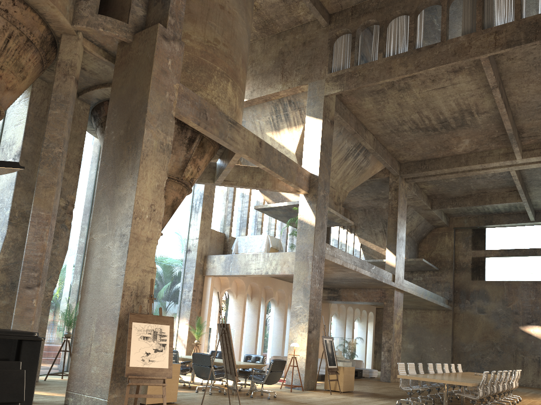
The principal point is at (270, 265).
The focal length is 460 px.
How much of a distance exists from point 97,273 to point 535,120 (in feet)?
49.7

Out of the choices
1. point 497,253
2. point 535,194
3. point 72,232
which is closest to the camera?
point 535,194

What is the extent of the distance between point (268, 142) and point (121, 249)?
410 inches

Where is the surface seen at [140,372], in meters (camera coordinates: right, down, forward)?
(-1.89, 1.56, 6.75)

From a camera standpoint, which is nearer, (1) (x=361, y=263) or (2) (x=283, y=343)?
(1) (x=361, y=263)

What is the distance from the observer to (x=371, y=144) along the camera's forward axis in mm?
17598

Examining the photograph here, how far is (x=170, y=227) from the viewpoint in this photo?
60461mm

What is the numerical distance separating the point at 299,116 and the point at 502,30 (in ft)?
20.9

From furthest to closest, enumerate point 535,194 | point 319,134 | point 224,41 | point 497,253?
point 497,253
point 535,194
point 319,134
point 224,41

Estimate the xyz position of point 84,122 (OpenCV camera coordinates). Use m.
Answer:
(-4.26, -3.28, 10.66)

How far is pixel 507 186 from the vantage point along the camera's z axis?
21.9 meters

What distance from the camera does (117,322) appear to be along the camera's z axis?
7.13 metres

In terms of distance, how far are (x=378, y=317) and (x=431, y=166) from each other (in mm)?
12203

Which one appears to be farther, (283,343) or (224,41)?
(283,343)

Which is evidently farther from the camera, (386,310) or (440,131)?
(386,310)

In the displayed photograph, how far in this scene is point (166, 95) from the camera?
8017 mm

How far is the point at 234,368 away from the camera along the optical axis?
8357mm

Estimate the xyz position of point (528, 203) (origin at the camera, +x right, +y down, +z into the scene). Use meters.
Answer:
(12.57, -2.99, 22.62)

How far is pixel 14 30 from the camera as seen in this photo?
753cm

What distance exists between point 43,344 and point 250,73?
11154 millimetres

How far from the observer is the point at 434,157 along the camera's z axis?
63.4 ft

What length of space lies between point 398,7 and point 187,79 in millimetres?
7120

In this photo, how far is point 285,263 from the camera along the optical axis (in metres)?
14.3
